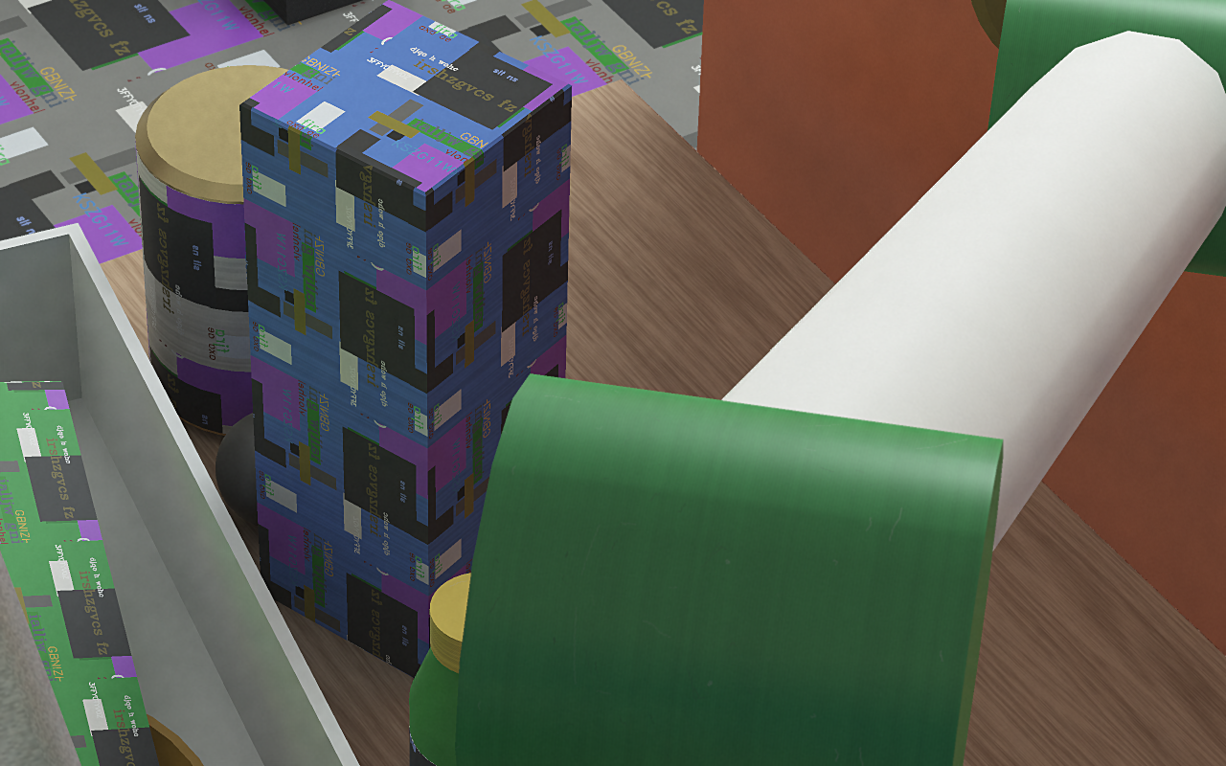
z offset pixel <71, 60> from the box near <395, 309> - 187 cm
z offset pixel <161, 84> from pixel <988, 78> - 165 cm
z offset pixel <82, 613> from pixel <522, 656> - 69 cm
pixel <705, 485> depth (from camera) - 54 cm
